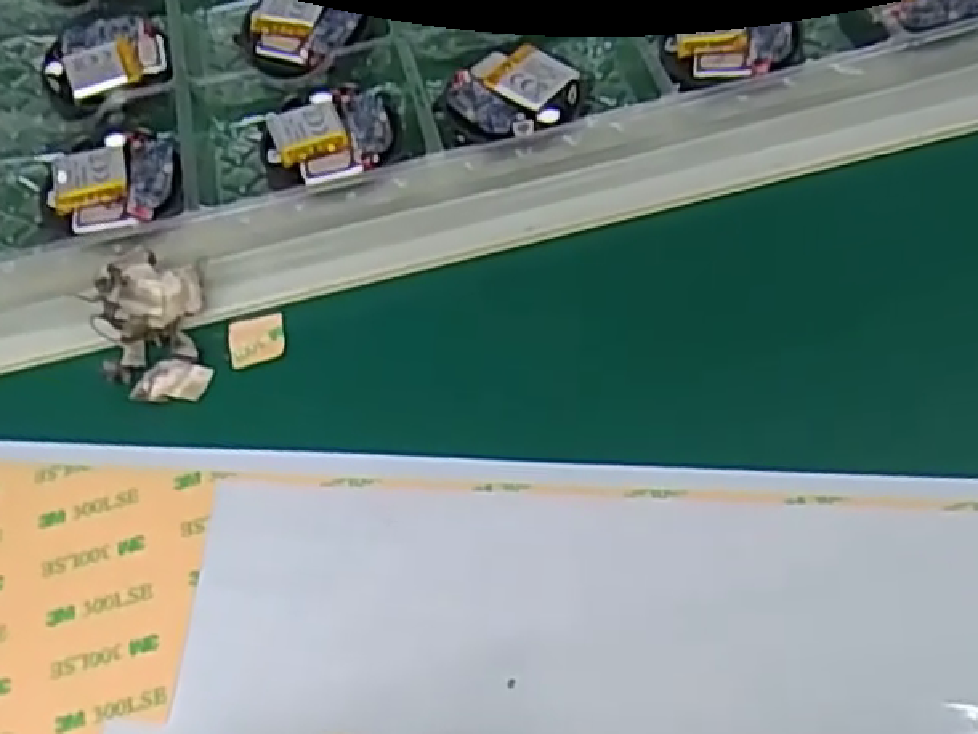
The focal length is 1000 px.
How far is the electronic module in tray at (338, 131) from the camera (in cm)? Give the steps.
Endpoints: (261, 154), (398, 120)
Physical size ≈ 4.3 cm
Size in the image = √((398 - 261)² + (154 - 120)²) = 141 px
Depth = focal length × physical size / size in the image = 1000 × 4.3 / 141 = 30.5 cm
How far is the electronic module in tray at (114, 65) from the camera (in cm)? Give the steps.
Endpoints: (41, 77), (166, 35)
Physical size ≈ 4.4 cm
Size in the image = √((166 - 41)² + (77 - 35)²) = 132 px
Depth = focal length × physical size / size in the image = 1000 × 4.4 / 132 = 33.3 cm
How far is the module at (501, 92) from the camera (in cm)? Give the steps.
Endpoints: (446, 115), (580, 71)
Physical size ≈ 4.4 cm
Size in the image = √((580 - 446)² + (115 - 71)²) = 141 px
Depth = focal length × physical size / size in the image = 1000 × 4.4 / 141 = 31.2 cm
